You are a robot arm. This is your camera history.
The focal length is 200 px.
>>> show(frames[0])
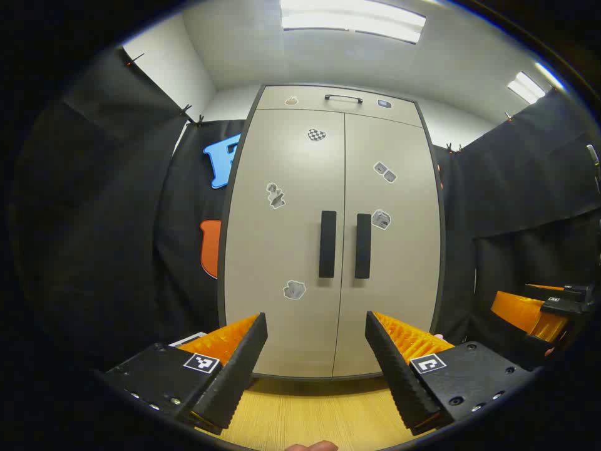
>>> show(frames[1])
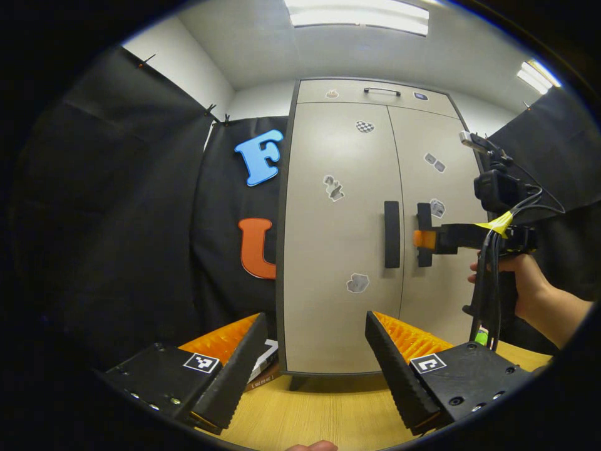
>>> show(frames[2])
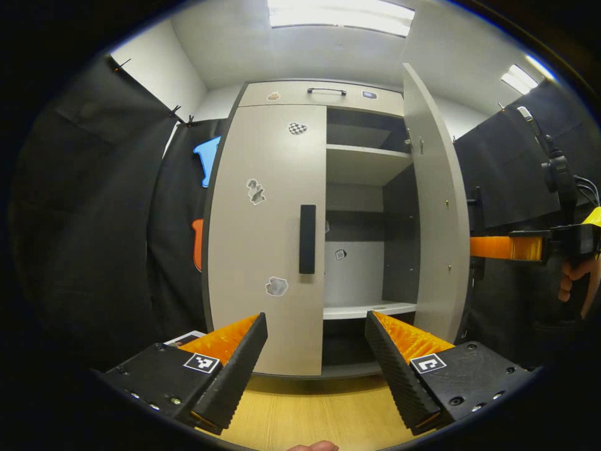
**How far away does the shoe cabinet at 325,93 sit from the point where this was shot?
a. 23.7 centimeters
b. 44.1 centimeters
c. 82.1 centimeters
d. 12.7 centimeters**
b. 44.1 centimeters

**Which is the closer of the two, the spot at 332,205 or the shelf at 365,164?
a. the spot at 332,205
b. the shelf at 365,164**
b. the shelf at 365,164

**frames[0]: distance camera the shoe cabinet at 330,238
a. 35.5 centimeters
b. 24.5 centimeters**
a. 35.5 centimeters

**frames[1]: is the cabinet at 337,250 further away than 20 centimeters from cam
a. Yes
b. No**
a. Yes

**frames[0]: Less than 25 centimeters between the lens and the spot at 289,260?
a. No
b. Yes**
a. No

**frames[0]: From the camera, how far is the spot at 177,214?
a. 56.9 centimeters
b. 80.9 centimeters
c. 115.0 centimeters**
b. 80.9 centimeters

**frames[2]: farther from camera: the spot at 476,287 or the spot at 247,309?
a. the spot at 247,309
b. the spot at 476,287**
b. the spot at 476,287

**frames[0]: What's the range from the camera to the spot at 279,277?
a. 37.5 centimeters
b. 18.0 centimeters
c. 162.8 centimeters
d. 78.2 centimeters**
a. 37.5 centimeters

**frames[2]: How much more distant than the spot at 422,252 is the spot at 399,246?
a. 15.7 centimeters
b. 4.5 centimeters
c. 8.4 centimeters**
a. 15.7 centimeters

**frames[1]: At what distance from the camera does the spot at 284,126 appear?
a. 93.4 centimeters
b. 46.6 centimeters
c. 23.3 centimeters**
a. 93.4 centimeters

